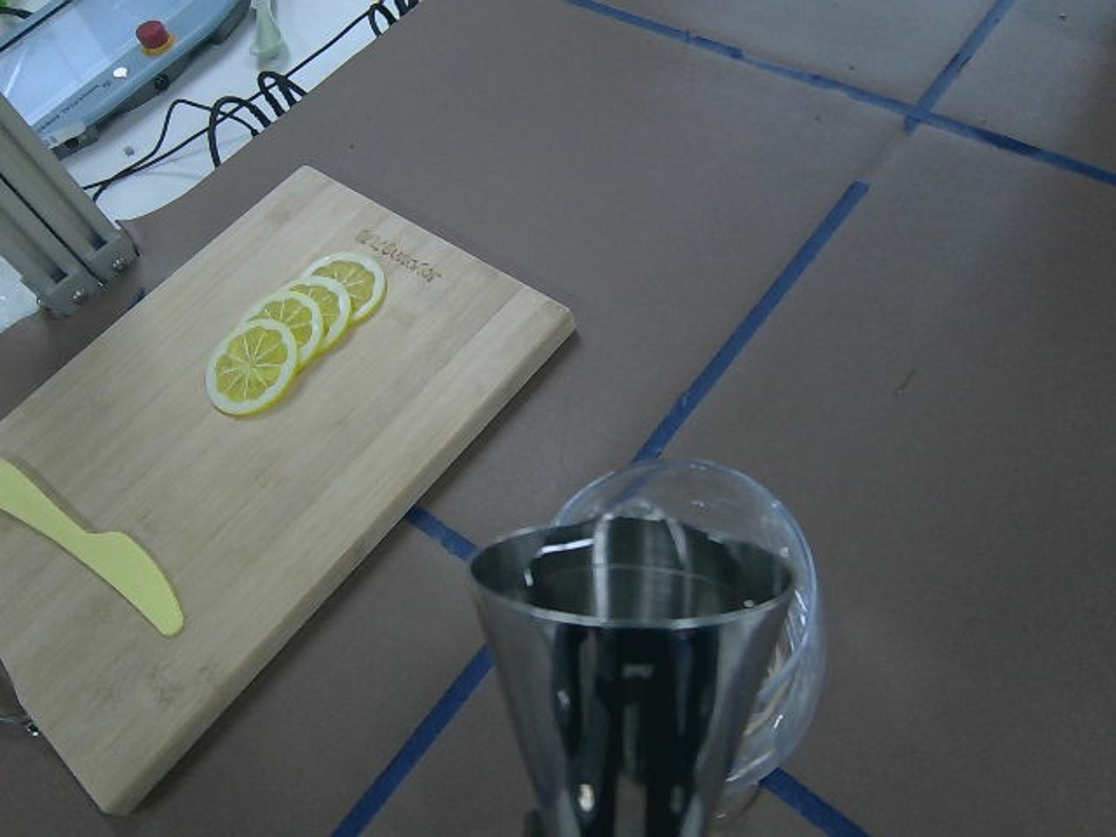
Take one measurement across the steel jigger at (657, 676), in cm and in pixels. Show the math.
Physical span ≈ 6.0 cm
Opposite edges: (499, 676), (762, 676)
Span in the image = 762 − 499 = 263 px
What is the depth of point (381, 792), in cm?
35.4
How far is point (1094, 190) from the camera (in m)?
0.465
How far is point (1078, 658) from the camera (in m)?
0.339
